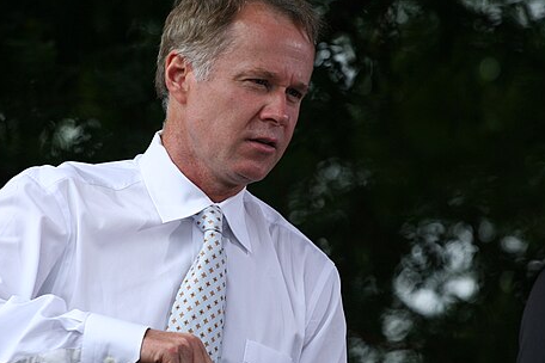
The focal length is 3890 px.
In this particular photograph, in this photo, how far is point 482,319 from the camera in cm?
1572

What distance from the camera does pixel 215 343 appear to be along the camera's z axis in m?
7.04

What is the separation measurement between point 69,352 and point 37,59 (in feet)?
29.3

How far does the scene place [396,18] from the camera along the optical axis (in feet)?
52.1

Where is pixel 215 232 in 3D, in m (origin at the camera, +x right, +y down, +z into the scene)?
(-0.11, 0.09, 7.25)

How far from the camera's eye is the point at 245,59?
7.30 metres

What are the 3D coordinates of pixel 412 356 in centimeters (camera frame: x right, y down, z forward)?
(57, 71, 1571)

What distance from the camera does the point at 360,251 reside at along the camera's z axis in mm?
15512

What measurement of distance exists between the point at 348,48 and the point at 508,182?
34.6 inches

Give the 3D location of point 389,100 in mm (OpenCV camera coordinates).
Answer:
(474, -328, 15865)

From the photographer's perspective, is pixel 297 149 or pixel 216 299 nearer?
pixel 216 299

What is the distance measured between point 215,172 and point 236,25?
11.5 inches

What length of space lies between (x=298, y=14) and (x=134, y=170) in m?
0.43

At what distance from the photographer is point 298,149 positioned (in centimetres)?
1513

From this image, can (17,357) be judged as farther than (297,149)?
No

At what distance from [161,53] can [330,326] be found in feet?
2.22

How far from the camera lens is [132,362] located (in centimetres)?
625

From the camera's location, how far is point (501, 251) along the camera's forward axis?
52.1 feet

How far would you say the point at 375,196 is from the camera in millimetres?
15789

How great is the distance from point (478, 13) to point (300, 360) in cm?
858
